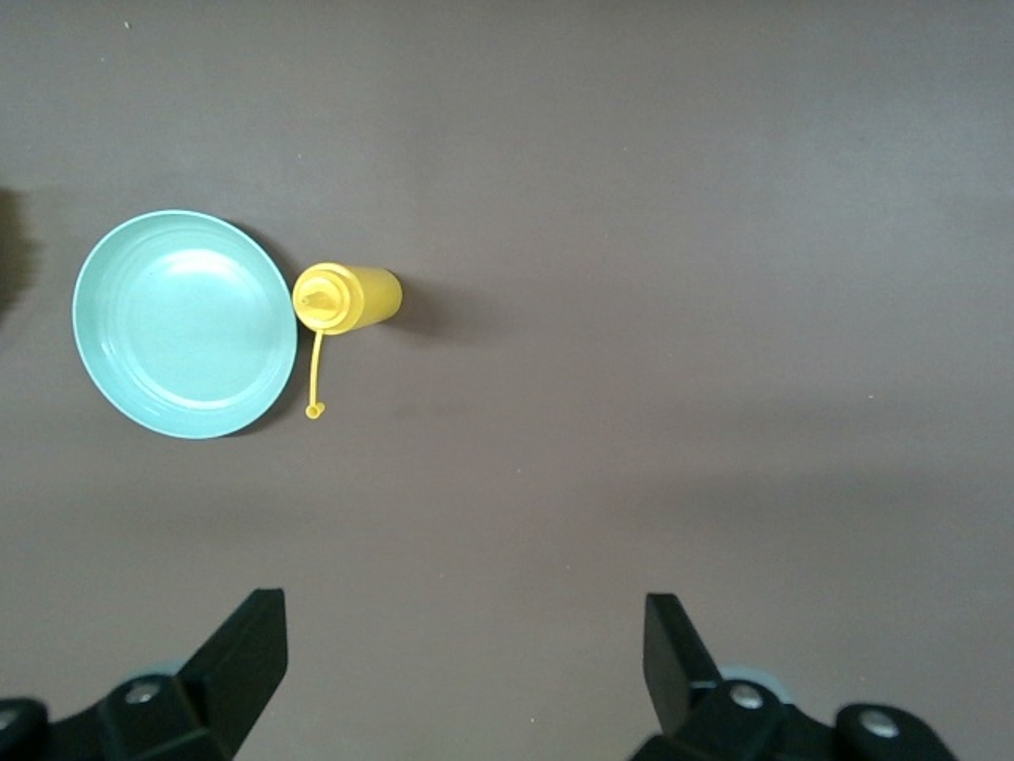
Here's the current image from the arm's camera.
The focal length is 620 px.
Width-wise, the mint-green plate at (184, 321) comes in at 19.6 cm.
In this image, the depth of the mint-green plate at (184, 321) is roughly 54.7 cm.
